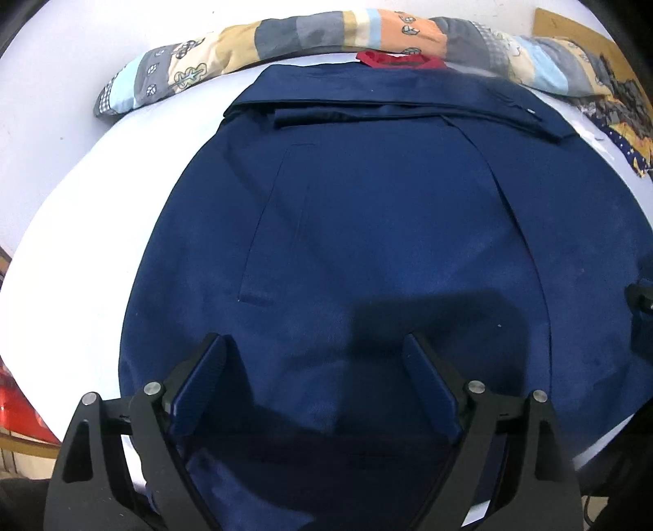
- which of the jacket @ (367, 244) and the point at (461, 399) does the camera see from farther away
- I'd go with the jacket @ (367, 244).
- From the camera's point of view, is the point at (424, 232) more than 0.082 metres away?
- Yes.
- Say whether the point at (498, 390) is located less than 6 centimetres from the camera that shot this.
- No.
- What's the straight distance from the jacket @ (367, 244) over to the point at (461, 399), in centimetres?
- approx 9.6 centimetres
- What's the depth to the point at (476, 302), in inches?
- The camera is 4.5 inches from the point at (476, 302).
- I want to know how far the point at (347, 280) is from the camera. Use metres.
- Its depth is about 0.130 metres.
